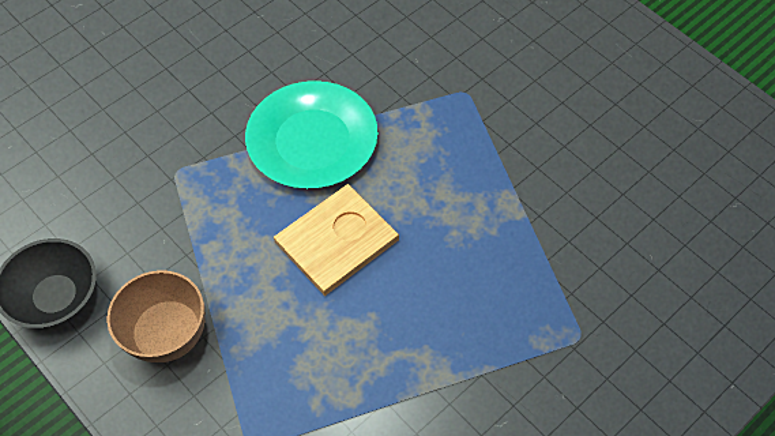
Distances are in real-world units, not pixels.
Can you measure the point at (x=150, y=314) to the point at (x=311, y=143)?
Approx. 28.2 cm
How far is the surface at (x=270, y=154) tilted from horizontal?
Approx. 22°
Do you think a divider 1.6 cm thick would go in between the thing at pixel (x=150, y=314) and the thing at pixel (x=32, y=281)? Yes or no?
Yes
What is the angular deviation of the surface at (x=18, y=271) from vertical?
Approx. 43°
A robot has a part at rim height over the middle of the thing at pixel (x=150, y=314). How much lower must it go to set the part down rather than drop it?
Approx. 4.5 cm
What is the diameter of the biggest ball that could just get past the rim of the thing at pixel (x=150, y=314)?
Approx. 9.5 cm
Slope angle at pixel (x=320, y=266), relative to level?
Approx. 0°
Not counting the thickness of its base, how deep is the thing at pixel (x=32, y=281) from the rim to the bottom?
Approx. 2.9 cm
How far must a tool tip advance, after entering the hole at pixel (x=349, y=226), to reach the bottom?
Approx. 0.5 cm
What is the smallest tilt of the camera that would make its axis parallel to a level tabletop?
Approx. 59°
